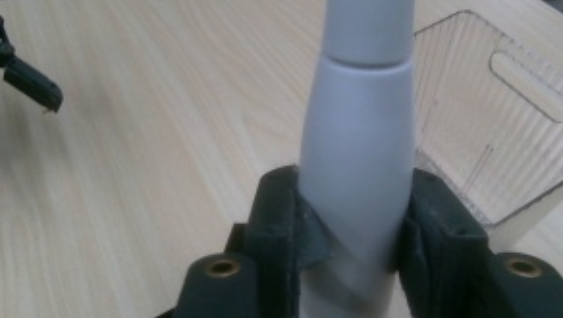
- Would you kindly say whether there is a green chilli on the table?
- No, there isn't.
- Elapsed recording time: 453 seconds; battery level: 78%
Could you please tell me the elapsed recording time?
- 453 seconds
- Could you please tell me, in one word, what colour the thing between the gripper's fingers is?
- Grey
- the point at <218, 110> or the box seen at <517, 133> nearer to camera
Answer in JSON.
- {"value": "box seen at <517, 133>"}
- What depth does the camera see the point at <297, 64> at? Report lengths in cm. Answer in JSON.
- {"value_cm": 38.5}
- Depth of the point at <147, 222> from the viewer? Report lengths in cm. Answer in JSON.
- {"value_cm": 29.0}
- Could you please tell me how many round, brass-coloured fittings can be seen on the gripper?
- Two fittings
